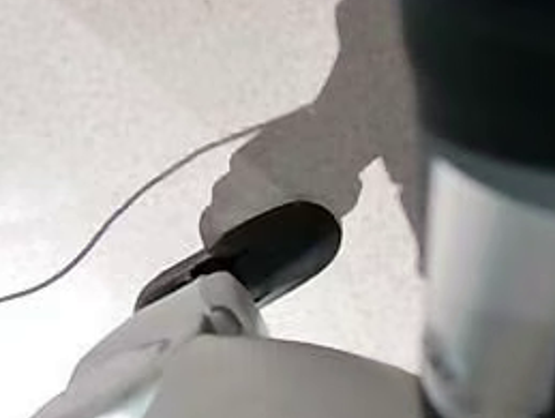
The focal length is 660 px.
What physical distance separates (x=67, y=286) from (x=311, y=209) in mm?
244

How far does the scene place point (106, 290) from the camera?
61.7 cm

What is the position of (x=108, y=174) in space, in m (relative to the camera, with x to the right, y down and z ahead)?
(-0.166, -0.034, 0.627)

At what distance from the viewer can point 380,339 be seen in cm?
63.1

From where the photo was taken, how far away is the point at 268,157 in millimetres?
645

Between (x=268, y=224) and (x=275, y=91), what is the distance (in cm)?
13.5

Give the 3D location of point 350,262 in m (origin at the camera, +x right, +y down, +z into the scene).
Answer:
(0.067, 0.049, 0.645)

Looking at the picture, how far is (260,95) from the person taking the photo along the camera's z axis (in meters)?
0.649

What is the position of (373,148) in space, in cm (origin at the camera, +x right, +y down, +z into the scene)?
(9.2, -6.0, 65.5)

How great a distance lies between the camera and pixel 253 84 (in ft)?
2.129

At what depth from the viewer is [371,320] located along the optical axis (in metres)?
0.635

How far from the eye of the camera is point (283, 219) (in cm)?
62.6

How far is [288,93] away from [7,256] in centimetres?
31.7

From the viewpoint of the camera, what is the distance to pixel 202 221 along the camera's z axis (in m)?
0.634

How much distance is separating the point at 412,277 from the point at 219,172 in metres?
0.206

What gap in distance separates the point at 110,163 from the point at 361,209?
0.248 meters

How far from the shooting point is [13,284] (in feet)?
1.991

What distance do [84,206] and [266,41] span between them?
0.804ft
